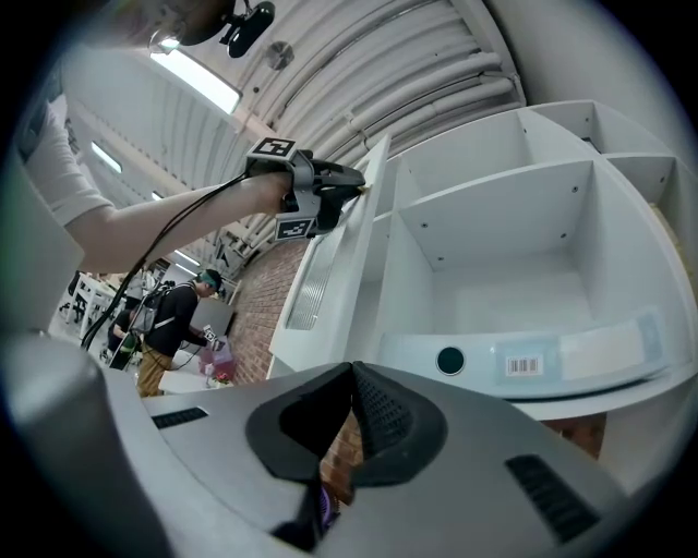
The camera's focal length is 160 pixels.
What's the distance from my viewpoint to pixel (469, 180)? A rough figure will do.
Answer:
47cm
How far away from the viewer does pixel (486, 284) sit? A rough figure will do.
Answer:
36cm
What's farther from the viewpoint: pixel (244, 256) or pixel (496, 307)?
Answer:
pixel (244, 256)
